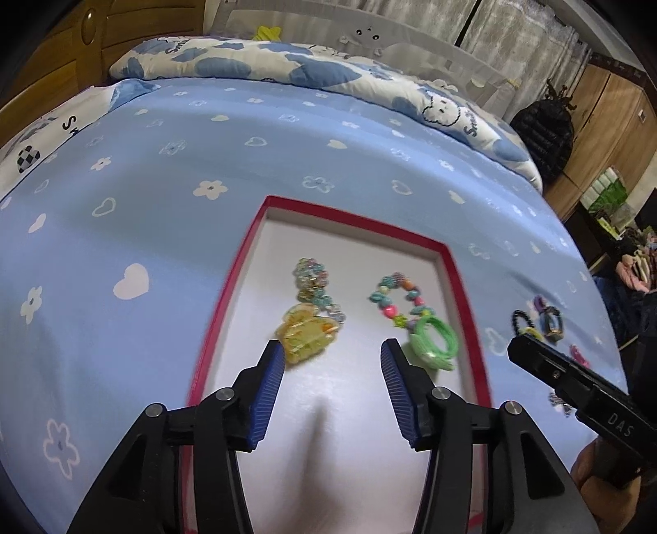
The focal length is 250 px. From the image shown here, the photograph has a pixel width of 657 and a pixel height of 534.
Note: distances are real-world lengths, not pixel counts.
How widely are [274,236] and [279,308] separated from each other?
0.267 feet

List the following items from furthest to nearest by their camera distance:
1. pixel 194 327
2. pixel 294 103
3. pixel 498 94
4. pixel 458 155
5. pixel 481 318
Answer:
1. pixel 498 94
2. pixel 458 155
3. pixel 294 103
4. pixel 481 318
5. pixel 194 327

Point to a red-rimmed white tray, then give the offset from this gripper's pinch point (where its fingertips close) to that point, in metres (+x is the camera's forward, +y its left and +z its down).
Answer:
(230, 279), offset (0.039, 0.072, -0.036)

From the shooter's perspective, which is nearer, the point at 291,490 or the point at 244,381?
the point at 244,381

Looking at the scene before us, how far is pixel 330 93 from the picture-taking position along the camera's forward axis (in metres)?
0.68

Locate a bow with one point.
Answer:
(433, 341)

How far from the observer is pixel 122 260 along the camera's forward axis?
0.572 ft

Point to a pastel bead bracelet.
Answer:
(314, 284)

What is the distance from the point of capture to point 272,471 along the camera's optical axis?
0.12 m

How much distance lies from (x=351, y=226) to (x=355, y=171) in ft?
0.51

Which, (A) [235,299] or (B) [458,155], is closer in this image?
(A) [235,299]

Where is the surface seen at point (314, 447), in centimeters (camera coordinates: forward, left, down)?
(13.7, 1.2, 10.6)

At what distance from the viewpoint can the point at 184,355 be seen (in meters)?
0.15

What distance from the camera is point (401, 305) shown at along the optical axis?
0.23 m

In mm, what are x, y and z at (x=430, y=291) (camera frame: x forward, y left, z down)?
(257, -105, 10)

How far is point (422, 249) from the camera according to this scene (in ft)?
0.92

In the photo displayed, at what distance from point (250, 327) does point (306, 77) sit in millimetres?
856

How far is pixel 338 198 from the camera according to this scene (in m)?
0.31

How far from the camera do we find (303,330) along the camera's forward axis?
0.16 metres

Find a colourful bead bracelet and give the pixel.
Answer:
(396, 300)

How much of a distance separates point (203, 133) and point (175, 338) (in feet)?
1.22
